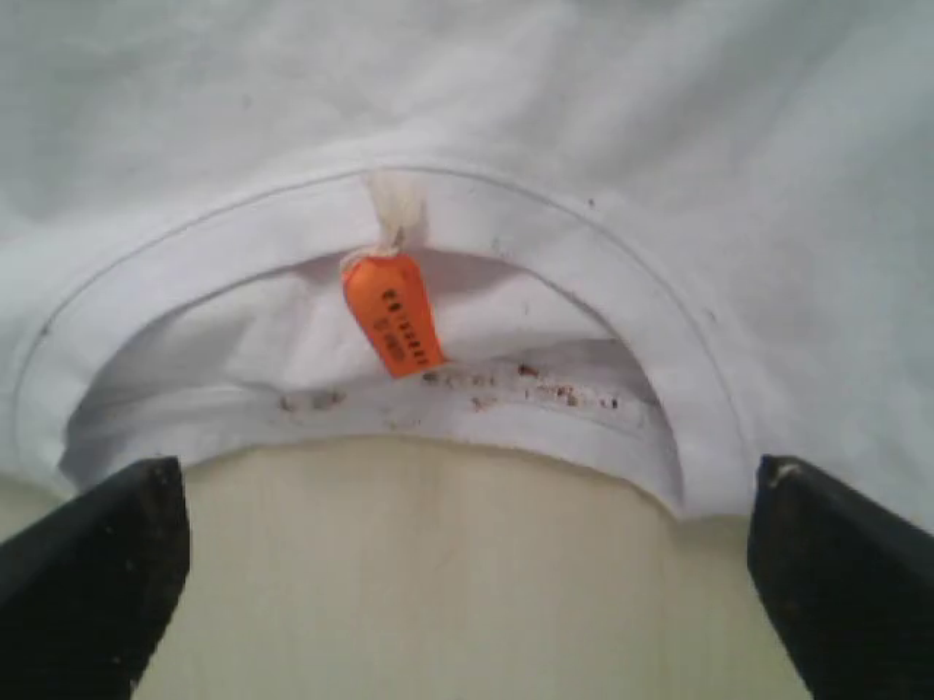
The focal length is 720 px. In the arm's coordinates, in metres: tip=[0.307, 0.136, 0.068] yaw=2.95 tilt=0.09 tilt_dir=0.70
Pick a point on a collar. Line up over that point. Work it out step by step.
Collar: pixel (440, 219)
Where the gripper would land: (488, 299)
Offset right in the image ~ -0.014 m
Offset up in the image ~ 0.023 m
Image right, in the arm's axes = (cos(yaw), sin(yaw)) = (cos(2.95), sin(2.95)) = (-0.982, 0.190)
Image up, in the arm's axes = (-sin(yaw), cos(yaw)) = (-0.190, -0.982)
Move = offset right * image right + offset up * image up = -0.014 * (-0.982, 0.190) + 0.023 * (-0.190, -0.982) = (0.009, -0.025) m
New position = tip + move = (0.307, 0.136) + (0.009, -0.025) = (0.316, 0.111) m
Length of the move = sqrt(0.009**2 + (-0.025)**2) = 0.027 m
Lined up before moving (within 0.02 m)? 0.027 >= 0.02, so no
